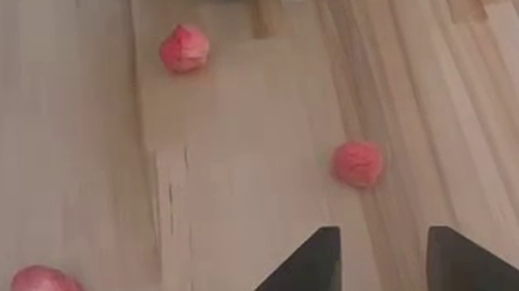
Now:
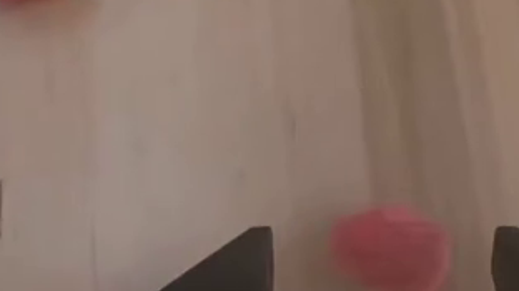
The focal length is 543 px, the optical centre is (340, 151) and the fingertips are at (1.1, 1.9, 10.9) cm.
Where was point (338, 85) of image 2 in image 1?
[328, 101]
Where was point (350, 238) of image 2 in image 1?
[339, 158]
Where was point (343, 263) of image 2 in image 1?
[337, 170]
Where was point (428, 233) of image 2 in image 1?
[372, 150]
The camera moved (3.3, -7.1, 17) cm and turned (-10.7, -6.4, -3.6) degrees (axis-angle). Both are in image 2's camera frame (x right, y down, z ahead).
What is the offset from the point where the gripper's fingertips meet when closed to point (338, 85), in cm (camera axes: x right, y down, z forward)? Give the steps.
Match in image 1: (328, 101)
Lens distortion: small
Without the rotation = (328, 101) rotated by (10.7, 6.4, 3.6) degrees = (396, -4)
Disparity in y = -4 - 85 = -89 px
Pixels from centre = -4 - 151 = -155 px
Depth = (focal length · move down - pixels from centre · move ahead) / disparity = (543 · (-7.1) - (-155) · 17) / (-89) = (-3855.3 - (-2635)) / (-89) = -1220.3 / (-89) = 13.7 cm
Right of the camera = (x - centre x) · depth / focal length = (338 - 340) · 13.7 / 543 = -0.1 cm
Down from the camera = (y - centre y) · depth / focal length = (85 - 151) · 13.7 / 543 = -1.7 cm
Offset = (right, down, depth) - fingertips = (-0.1, -1.7, 13.7) - (1.1, 1.9, 10.9) = (-1.2, -3.6, 2.8) cm
Would closing now pinch that exact spot? no
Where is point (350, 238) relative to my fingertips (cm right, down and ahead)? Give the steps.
Match in image 1: (339, 158)
Lens distortion: small
Without the rotation = (339, 158) rotated by (10.7, 6.4, 3.6) degrees = (403, 57)
Disparity in y = 57 - 238 = -181 px
Pixels from centre = 57 - 151 = -94 px
Depth = (focal length · move down - pixels from centre · move ahead) / disparity = (543 · (-7.1) - (-94) · 17) / (-181) = (-3855.3 - (-1598)) / (-181) = -2257.3 / (-181) = 12.5 cm
Right of the camera = (x - centre x) · depth / focal length = (350 - 340) · 12.5 / 543 = 0.2 cm
Down from the camera = (y - centre y) · depth / focal length = (238 - 151) · 12.5 / 543 = 2.0 cm
Offset = (right, down, depth) - fingertips = (0.2, 2.0, 12.5) - (1.1, 1.9, 10.9) = (-0.9, 0.1, 1.6) cm
Would closing now pinch that exact spot? maybe
